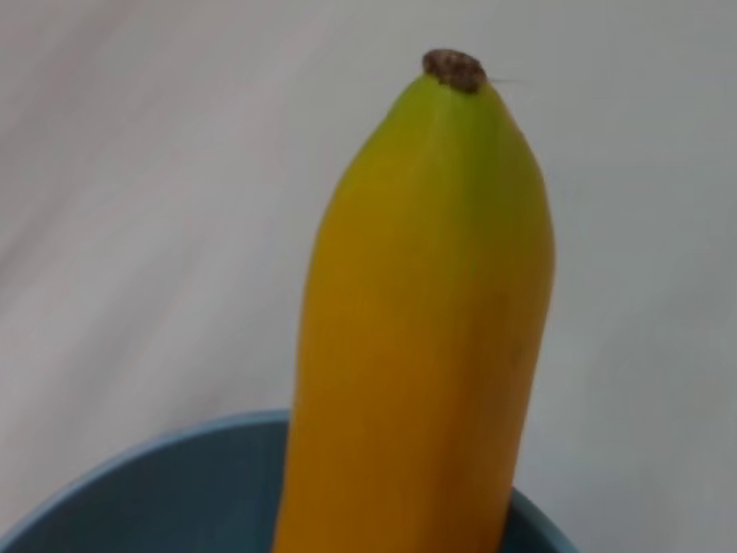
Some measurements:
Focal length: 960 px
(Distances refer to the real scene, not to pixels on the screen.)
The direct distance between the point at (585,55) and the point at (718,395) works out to one hundred fifty-two millimetres.
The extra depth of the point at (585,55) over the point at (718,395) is one hundred two millimetres.
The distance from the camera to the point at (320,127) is three hundred sixty-nine millimetres.
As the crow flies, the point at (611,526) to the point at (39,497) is one hundred sixty-six millimetres.
